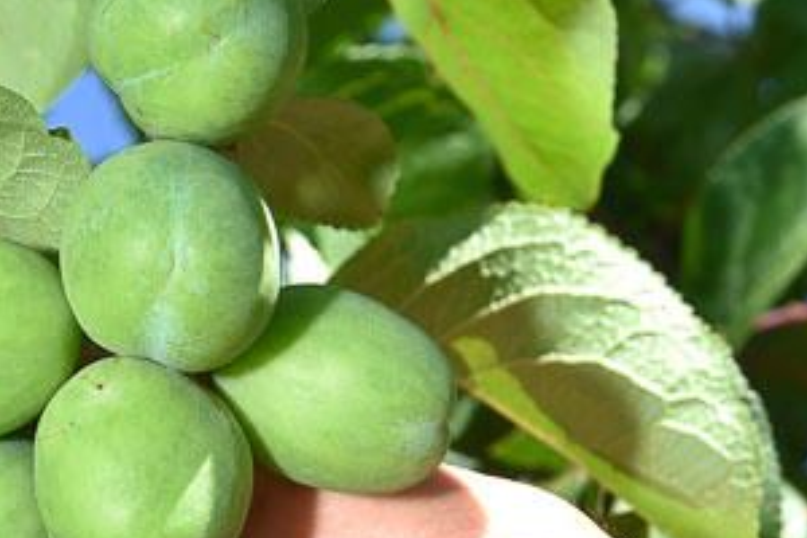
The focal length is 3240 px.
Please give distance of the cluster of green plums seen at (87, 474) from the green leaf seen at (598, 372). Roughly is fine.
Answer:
145 mm
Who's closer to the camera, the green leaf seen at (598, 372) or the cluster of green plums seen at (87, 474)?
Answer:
The cluster of green plums
